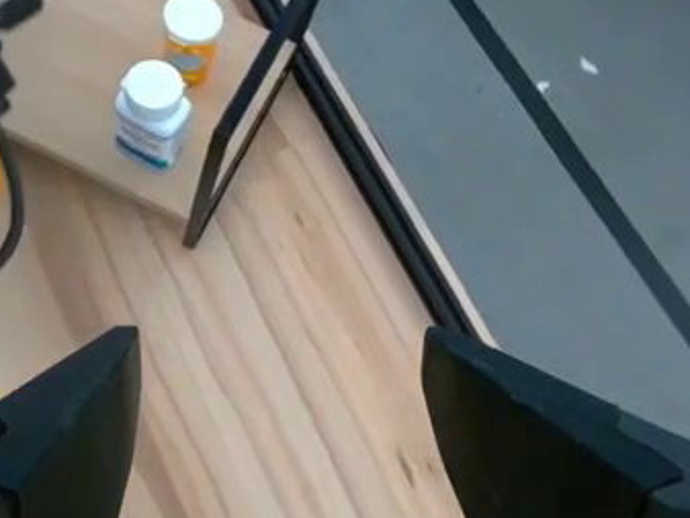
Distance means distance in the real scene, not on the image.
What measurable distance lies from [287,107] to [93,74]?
0.180m

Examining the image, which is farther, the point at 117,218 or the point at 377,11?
the point at 377,11

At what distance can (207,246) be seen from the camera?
1.765 ft

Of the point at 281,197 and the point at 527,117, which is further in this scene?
the point at 527,117

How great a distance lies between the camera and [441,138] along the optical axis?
1741 millimetres

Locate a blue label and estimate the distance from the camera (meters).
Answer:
(144, 146), 0.472 meters

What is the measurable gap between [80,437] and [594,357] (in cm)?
169.9

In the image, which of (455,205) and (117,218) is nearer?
(117,218)

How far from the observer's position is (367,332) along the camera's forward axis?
1.828 ft

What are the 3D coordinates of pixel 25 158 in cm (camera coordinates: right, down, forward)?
(-26.3, -8.3, 51.3)

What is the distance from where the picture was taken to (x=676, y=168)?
1933 millimetres

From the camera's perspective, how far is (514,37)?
193.4 cm

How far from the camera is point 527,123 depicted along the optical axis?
1839 millimetres

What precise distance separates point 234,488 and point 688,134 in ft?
6.178

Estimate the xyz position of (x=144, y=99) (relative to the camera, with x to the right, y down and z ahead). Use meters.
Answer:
(-0.133, -0.106, 0.425)

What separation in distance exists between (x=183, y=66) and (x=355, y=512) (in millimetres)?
362

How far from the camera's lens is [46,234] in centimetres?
49.8

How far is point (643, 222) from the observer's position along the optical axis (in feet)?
6.023
